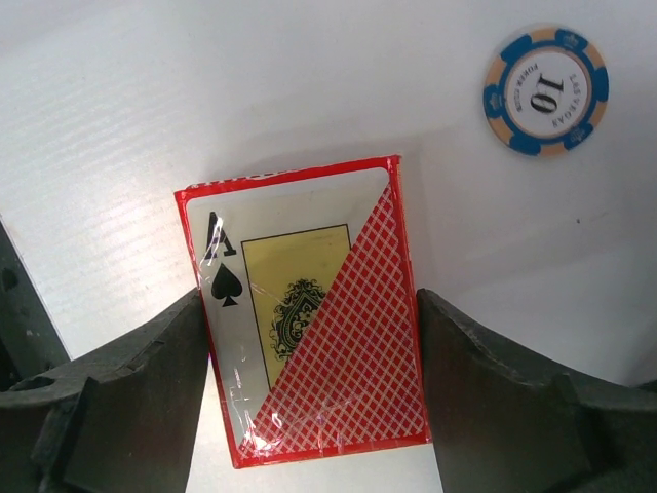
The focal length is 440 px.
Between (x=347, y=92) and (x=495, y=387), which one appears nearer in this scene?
(x=495, y=387)

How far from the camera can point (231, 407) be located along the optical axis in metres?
0.087

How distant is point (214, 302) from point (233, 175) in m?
0.044

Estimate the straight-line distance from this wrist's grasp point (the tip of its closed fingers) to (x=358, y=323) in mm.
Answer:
23

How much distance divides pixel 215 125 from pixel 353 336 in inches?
3.20

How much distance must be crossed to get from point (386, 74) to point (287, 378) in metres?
0.101

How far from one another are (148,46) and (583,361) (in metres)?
0.184

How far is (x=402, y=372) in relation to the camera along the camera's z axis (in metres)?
0.086

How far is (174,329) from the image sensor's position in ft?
0.331

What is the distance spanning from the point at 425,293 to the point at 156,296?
9.2 cm

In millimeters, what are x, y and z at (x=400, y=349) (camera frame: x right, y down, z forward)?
(15, 22, 93)

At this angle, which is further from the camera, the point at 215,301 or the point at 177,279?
the point at 177,279

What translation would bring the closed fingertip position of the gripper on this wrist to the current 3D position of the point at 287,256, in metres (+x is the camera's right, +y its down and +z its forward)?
(-0.008, -0.014, -0.021)

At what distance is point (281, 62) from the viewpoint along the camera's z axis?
0.468ft

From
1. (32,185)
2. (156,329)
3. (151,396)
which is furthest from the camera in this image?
(32,185)

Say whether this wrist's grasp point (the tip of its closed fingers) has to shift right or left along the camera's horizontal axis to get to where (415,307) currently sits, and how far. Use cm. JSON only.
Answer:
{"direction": "right", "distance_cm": 3.0}

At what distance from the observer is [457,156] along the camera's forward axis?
0.485 feet

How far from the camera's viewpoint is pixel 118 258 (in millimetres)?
151

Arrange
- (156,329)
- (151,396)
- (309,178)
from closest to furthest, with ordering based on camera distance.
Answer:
1. (151,396)
2. (156,329)
3. (309,178)

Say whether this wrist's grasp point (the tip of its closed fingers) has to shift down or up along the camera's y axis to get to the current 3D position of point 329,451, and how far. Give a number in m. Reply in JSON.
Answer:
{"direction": "down", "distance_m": 0.045}

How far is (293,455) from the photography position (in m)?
0.135

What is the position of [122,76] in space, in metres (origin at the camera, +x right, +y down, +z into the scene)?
(-0.067, -0.056, 0.143)

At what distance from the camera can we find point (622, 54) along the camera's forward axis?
0.144 meters

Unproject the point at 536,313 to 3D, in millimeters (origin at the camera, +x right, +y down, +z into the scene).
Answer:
(73, 24, 156)

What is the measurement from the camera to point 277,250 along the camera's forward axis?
128 millimetres

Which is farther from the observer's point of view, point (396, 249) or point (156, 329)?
point (396, 249)
